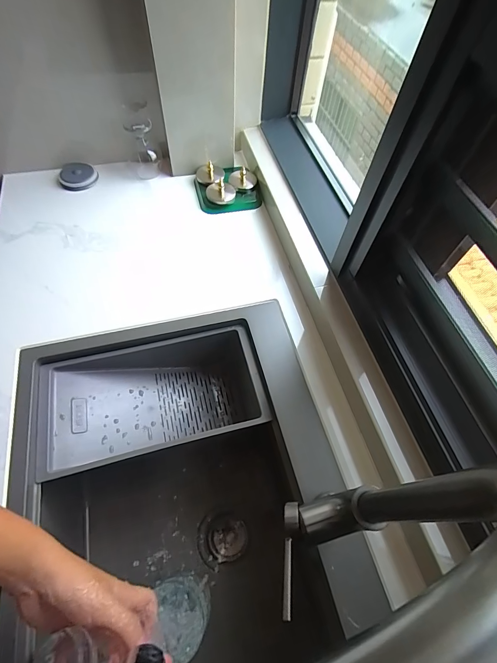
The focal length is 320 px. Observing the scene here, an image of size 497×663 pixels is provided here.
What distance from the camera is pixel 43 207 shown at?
0.794 metres

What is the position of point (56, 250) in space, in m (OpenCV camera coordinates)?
(-0.407, -0.172, 0.687)

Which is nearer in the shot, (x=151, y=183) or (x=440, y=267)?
(x=440, y=267)

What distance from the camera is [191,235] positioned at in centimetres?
79.9

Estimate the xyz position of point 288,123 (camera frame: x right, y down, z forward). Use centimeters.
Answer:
(11.2, -57.6, 90.1)

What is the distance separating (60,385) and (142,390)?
0.464 ft

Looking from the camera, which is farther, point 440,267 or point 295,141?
point 295,141

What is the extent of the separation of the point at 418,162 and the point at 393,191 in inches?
1.85

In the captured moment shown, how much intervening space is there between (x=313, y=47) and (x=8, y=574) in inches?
42.53

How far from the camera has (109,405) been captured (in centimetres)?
59.6

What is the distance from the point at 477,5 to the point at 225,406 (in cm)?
66.5

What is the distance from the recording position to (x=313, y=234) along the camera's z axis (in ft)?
4.298

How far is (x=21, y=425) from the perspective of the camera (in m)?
0.531

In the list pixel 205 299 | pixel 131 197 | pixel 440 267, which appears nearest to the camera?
pixel 440 267

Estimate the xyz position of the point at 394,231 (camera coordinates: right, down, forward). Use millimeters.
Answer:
(218, -149, 487)

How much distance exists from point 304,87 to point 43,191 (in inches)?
28.03

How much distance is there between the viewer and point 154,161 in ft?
2.653

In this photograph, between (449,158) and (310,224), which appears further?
(310,224)

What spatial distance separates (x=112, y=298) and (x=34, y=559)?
535 millimetres

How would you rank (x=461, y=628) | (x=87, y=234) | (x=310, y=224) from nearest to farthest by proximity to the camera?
1. (x=461, y=628)
2. (x=87, y=234)
3. (x=310, y=224)

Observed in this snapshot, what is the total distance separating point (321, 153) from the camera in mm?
1039

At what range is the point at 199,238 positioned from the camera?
81.6cm

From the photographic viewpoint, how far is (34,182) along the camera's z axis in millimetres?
799
